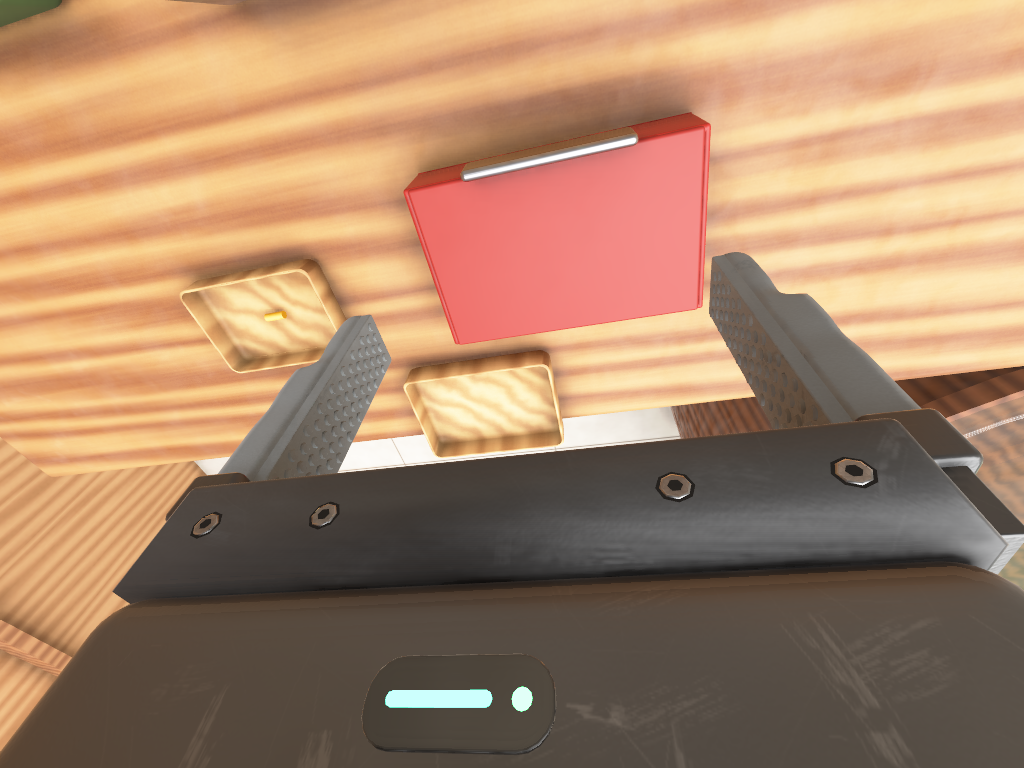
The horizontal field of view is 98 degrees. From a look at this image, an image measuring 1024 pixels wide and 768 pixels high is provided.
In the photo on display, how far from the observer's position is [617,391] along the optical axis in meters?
0.507

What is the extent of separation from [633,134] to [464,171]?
112 mm

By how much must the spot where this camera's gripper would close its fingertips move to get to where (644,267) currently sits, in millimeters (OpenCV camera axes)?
(97, -68, 205)

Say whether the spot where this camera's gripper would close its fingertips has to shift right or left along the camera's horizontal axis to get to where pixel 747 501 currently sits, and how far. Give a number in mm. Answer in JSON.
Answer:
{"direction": "right", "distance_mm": 21}

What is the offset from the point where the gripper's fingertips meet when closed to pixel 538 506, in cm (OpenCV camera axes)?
(-0.4, 4.0, -9.0)

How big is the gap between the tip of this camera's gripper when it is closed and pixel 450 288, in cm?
24.1

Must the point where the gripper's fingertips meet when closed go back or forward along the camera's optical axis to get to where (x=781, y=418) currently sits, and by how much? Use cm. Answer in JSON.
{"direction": "back", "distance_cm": 5.2}

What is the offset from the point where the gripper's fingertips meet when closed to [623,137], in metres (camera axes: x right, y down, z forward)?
(0.063, -0.134, 0.137)

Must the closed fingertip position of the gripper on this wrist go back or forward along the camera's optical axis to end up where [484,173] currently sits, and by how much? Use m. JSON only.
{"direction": "forward", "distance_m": 0.154}

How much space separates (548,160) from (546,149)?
11mm

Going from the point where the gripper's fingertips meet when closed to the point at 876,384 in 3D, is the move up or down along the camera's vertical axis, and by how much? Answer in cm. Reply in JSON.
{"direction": "down", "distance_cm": 2.4}

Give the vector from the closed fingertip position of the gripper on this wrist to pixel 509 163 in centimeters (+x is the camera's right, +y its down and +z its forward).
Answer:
(-0.9, -12.4, 15.0)

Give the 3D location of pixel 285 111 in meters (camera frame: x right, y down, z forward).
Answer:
(-0.179, -0.215, 0.356)

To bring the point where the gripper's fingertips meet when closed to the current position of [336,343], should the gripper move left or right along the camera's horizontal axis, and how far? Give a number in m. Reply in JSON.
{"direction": "left", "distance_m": 0.063}

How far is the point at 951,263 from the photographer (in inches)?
15.59

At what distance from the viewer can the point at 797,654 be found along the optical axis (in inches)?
1.60

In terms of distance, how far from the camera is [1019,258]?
39.0 cm

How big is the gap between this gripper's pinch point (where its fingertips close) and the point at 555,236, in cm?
21.5

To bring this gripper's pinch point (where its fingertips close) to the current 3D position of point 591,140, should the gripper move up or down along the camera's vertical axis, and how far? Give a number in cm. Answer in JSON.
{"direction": "up", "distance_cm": 13.6}
